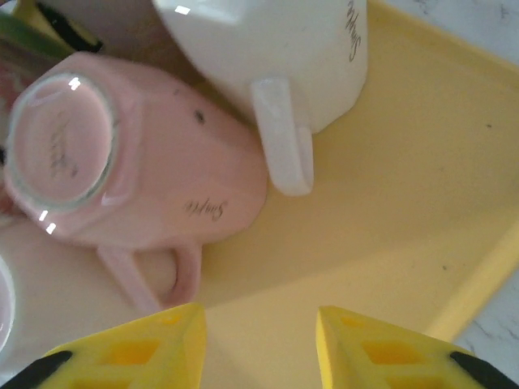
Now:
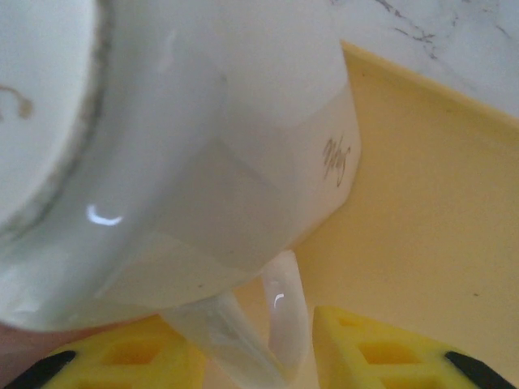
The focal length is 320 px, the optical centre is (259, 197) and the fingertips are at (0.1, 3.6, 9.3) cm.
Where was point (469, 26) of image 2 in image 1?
out of view
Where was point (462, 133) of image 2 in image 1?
[440, 59]
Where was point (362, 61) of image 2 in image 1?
[377, 7]
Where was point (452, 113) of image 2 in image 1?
[434, 46]
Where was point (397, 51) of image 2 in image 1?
[402, 7]
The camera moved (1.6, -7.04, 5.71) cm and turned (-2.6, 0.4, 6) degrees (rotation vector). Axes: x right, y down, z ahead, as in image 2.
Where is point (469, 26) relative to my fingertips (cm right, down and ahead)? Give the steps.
Same point in image 1: out of view, so can't triangulate
Depth by eye: about 11.6 cm
Right of the camera = (x - centre x) * depth / focal length = (469 - 259) * 11.6 / 320 = 7.6 cm
Down from the camera = (y - centre y) * depth / focal length = (26 - 197) * 11.6 / 320 = -6.2 cm
Offset = (right, down, depth) - fingertips = (7.6, -6.2, 11.6) - (0.1, 3.6, 9.3) = (7.5, -9.8, 2.3) cm
Would closing now pinch that exact spot? no
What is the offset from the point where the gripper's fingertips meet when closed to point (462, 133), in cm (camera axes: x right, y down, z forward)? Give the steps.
Same point in image 1: (440, 59)
Lens distortion: small
With the camera's turn undone = (440, 59) rotated by (2.6, -0.4, -6) degrees = (425, 23)
Parallax in y = 23 - 133 = -110 px
Pixels from centre = 23 - 197 = -174 px
Depth = (focal length * move down - pixels from centre * move ahead) / parallax = (320 * (-7.04) - (-174) * 5.71) / (-110) = (-2252.8 - (-993.54)) / (-110) = -1259.26 / (-110) = 11.4 cm
Right of the camera = (x - centre x) * depth / focal length = (462 - 259) * 11.4 / 320 = 7.2 cm
Down from the camera = (y - centre y) * depth / focal length = (133 - 197) * 11.4 / 320 = -2.3 cm
Offset = (right, down, depth) - fingertips = (7.2, -2.3, 11.4) - (0.1, 3.6, 9.3) = (7.1, -5.9, 2.1) cm
Would closing now pinch that exact spot? no
